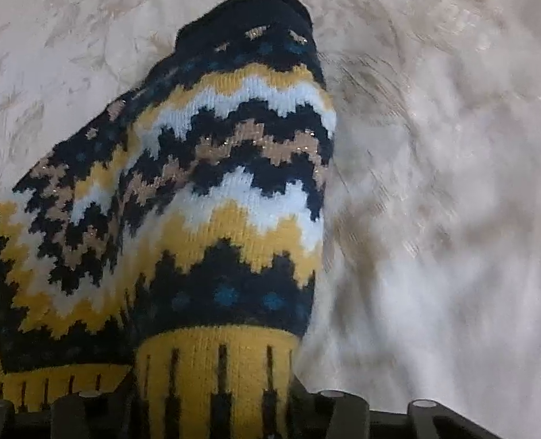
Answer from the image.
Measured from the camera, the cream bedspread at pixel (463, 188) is 14.8 cm away.
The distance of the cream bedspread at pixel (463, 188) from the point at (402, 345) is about 6.2 cm.
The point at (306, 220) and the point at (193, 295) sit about 3.7 cm from each other.
